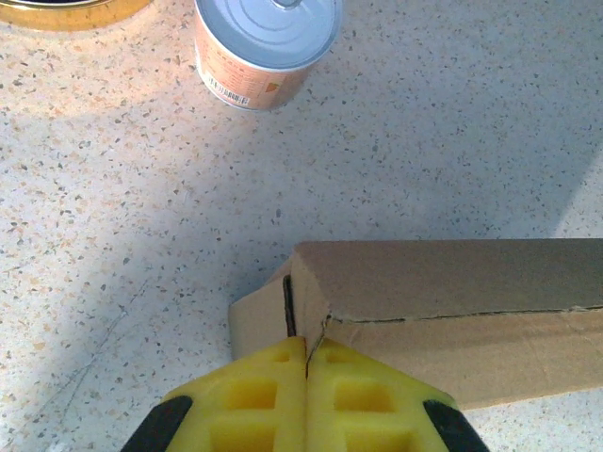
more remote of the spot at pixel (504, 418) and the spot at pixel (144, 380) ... spot at pixel (504, 418)
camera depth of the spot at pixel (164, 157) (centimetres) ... 22.0
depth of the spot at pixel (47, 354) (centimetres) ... 19.8
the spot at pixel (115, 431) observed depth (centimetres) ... 20.5
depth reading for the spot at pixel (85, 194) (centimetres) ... 20.7
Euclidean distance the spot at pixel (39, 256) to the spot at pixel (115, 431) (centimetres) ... 10.7
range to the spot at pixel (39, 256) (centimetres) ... 19.9
